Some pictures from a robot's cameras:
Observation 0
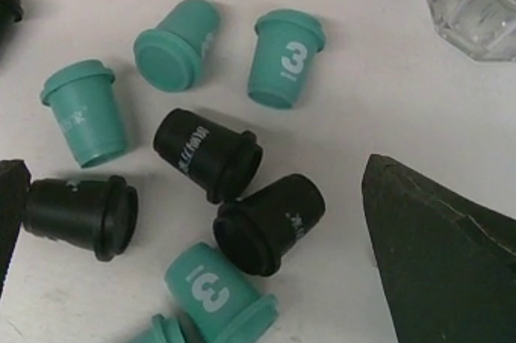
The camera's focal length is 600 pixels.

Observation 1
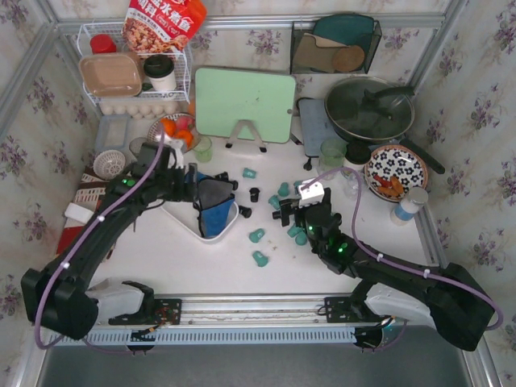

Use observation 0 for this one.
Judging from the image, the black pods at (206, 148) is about 4.8 centimeters long.
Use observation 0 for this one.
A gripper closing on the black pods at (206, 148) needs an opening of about 2.8 centimeters.
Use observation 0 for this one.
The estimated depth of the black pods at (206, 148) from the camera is 26.0 centimeters.
